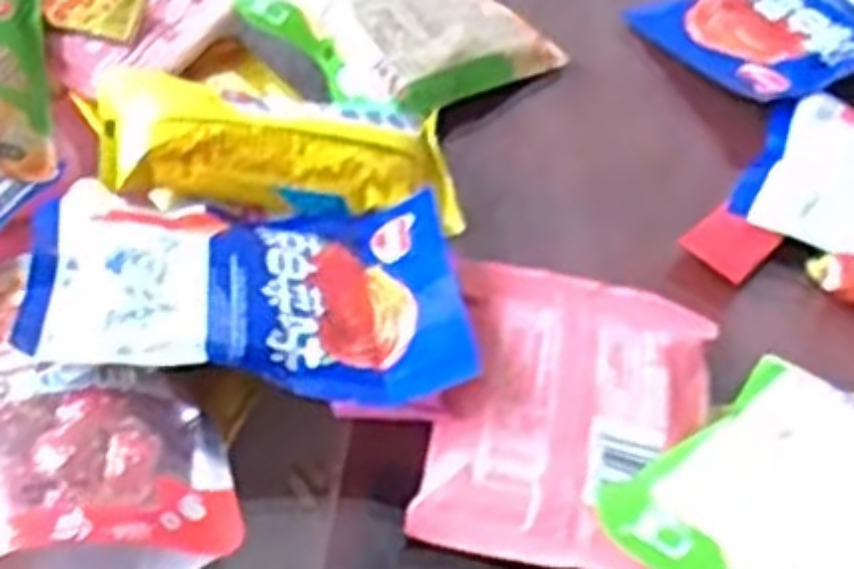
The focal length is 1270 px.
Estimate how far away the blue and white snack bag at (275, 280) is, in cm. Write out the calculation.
Edge pixels: (14, 316), (476, 333)
Real span ~ 18.6 cm
Span in the image = sqrt((476 - 14)**2 + (333 - 316)**2) = 462 px
Distance from the camera = focal length * real span / span in the image = 1270 * 18.6 / 462 = 51.1 cm
